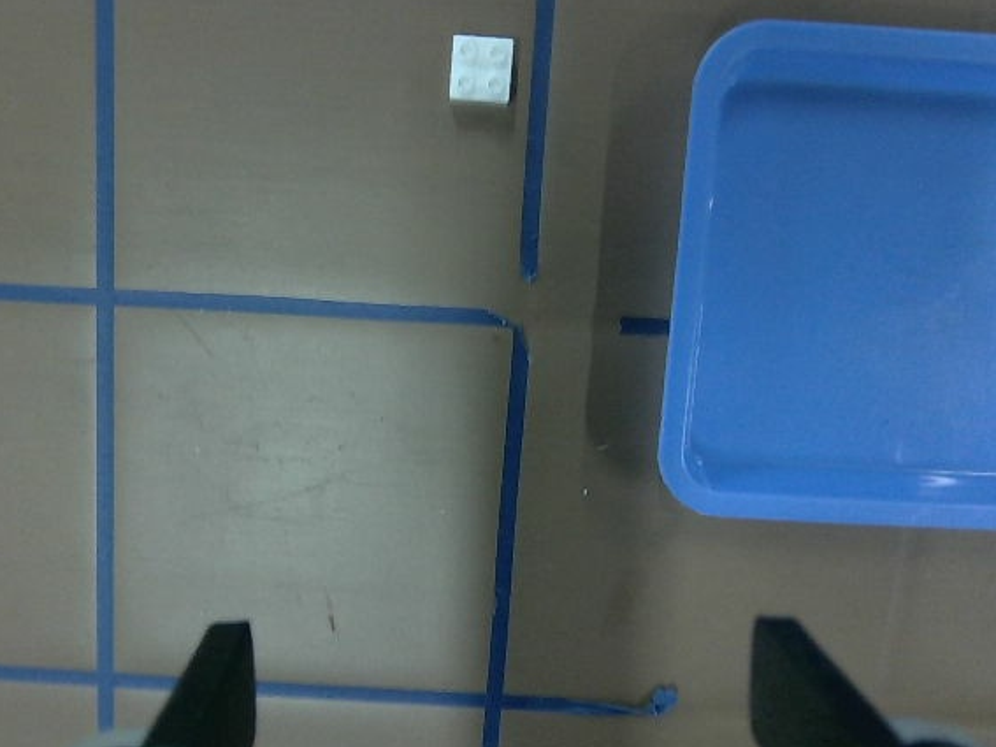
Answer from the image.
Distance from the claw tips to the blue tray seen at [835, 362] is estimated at 15 in.
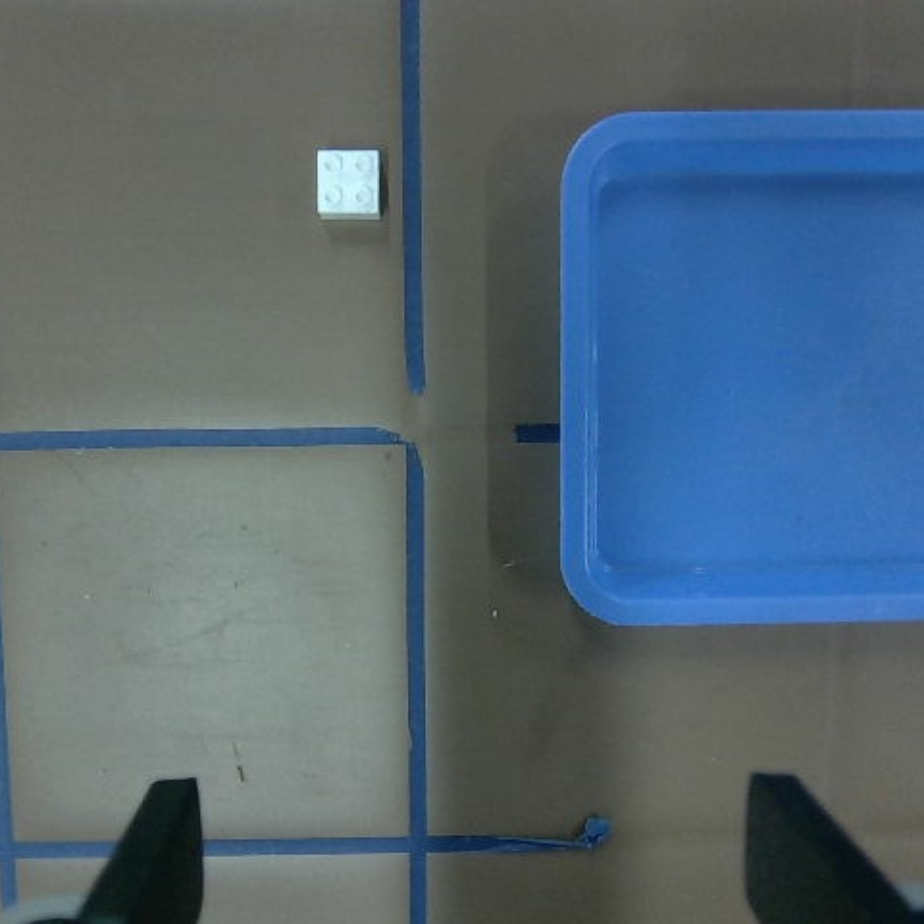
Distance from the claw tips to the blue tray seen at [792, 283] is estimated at 16 in.
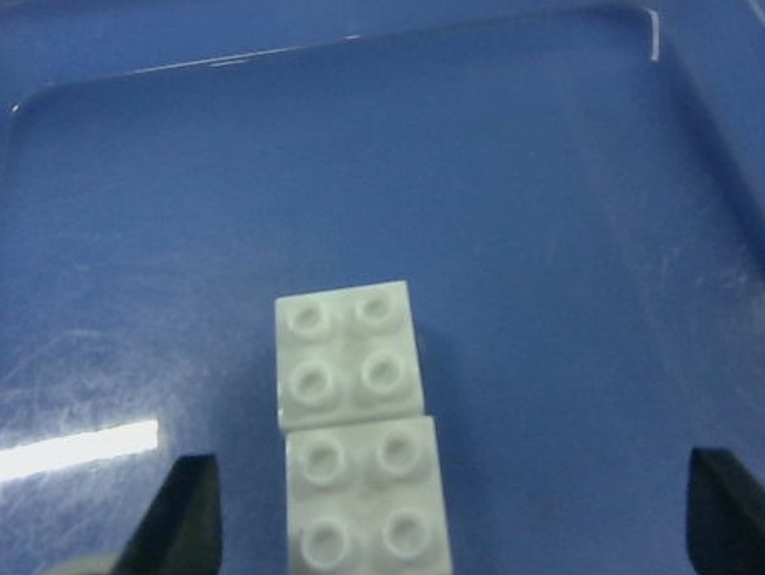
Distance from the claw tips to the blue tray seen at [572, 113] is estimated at 5 in.
